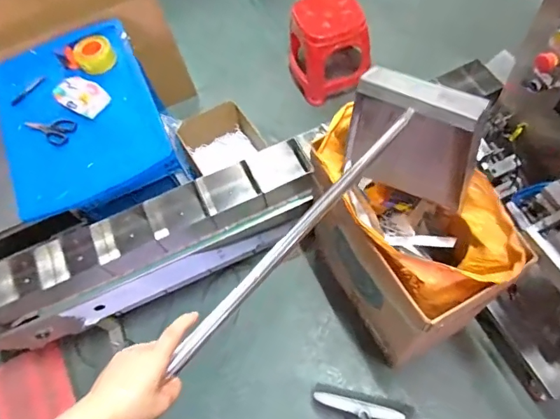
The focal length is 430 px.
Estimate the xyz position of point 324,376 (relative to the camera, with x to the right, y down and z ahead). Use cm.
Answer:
(13.7, 51.3, 128.7)

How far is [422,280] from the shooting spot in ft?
2.719

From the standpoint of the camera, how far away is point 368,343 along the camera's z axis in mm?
1297

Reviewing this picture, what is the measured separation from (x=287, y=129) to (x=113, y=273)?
3.463ft

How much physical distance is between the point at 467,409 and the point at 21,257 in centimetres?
132.8

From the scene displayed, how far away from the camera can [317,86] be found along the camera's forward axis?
70.33 inches

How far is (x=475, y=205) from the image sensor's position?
2.838ft

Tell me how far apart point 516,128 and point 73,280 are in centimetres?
121.8

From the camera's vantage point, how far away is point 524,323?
124.4cm

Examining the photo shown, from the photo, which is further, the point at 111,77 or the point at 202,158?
the point at 202,158

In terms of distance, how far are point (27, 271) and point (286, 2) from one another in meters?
1.711

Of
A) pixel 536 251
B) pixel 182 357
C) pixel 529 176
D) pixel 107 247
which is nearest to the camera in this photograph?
pixel 182 357

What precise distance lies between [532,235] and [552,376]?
616mm

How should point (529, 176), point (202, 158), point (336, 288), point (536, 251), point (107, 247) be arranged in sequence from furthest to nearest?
1. point (202, 158)
2. point (336, 288)
3. point (107, 247)
4. point (529, 176)
5. point (536, 251)

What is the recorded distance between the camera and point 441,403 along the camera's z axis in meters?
1.219

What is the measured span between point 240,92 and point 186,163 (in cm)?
52.3

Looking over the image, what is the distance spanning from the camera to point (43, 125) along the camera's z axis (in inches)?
52.77

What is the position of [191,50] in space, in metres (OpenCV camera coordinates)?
(-0.369, -0.669, 1.922)

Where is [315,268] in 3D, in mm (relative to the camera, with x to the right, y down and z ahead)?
(123, 206, 1464)

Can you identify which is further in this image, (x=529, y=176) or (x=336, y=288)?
(x=336, y=288)

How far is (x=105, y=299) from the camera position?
1.239 metres

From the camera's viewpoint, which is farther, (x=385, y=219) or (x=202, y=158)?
(x=202, y=158)

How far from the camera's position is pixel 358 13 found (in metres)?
1.702
